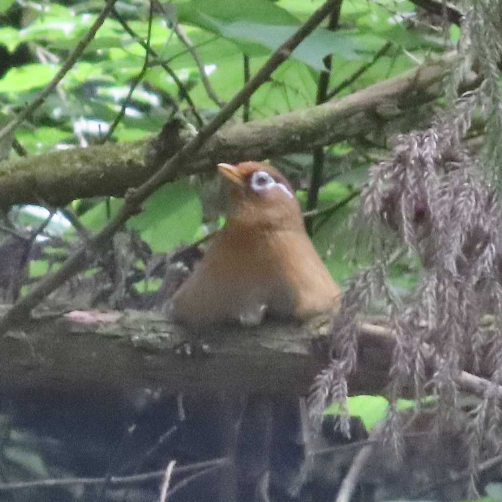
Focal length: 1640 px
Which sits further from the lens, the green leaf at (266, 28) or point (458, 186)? The green leaf at (266, 28)
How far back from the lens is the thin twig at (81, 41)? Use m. 0.876 m
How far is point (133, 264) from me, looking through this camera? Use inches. 39.2 in
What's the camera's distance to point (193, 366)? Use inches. 35.3 in
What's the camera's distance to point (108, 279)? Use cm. 98.5 cm
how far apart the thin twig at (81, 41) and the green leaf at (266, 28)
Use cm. 11.3 cm
